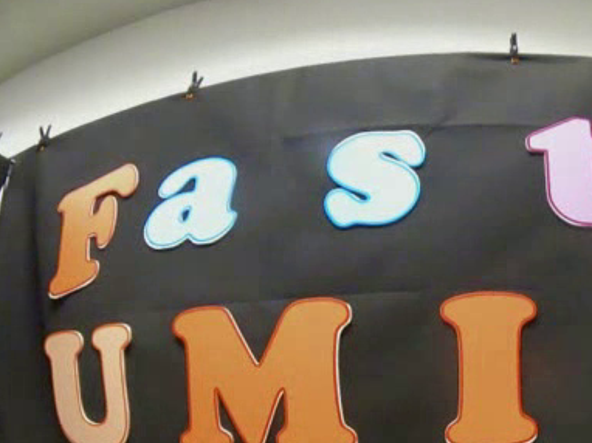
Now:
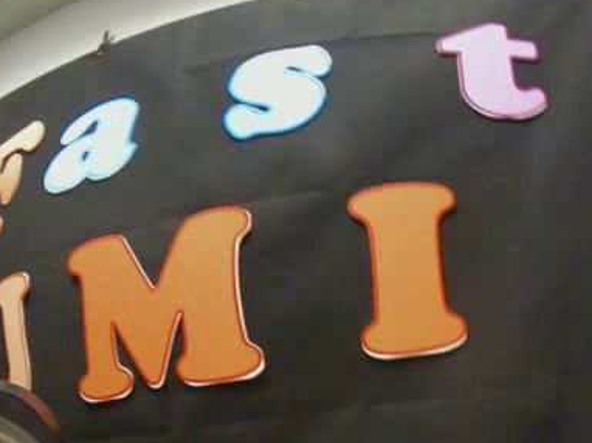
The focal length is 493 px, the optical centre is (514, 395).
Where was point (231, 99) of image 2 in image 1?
[330, 182]
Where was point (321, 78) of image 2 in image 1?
[416, 169]
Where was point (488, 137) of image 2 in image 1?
[570, 244]
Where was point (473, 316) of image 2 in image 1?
[543, 418]
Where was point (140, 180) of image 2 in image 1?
[242, 252]
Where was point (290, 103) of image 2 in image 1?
[387, 194]
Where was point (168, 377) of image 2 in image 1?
out of view
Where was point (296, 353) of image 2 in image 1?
[385, 438]
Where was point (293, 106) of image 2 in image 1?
[390, 197]
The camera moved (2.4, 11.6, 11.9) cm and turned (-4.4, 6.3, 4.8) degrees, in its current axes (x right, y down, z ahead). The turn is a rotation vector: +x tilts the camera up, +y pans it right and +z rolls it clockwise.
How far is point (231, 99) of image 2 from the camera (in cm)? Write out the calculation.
Same point in image 1: (330, 182)
Lens distortion: too large to triangulate
Estimated depth ≈ 61.7 cm
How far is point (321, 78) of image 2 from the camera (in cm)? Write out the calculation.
Same point in image 1: (416, 169)
Lens distortion: too large to triangulate
Estimated depth ≈ 65.2 cm
